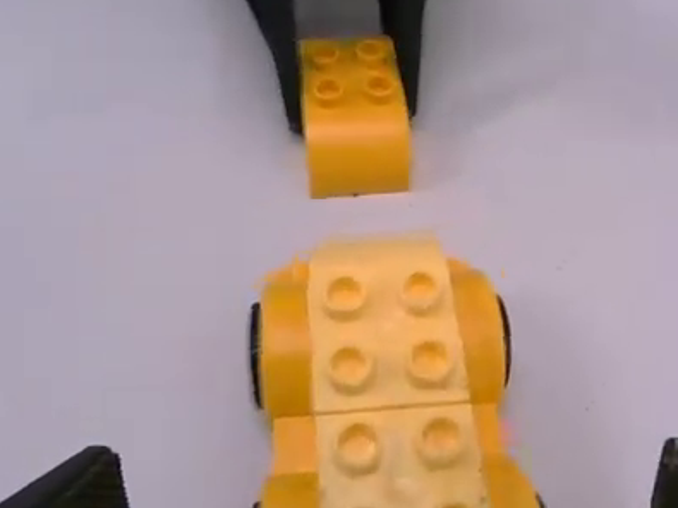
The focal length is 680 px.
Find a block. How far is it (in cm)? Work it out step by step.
Position in the image: (352, 90)
Endpoints: (305, 120), (407, 111)
Span in pixels = sqrt((407 - 305)**2 + (120 - 111)**2) = 102 px
Real span ~ 3.1 cm
Distance from the camera = focal length * real span / span in pixels = 680 * 3.1 / 102 = 20.7 cm
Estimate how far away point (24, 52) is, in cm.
24.2
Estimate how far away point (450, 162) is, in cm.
22.0
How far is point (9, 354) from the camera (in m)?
0.176
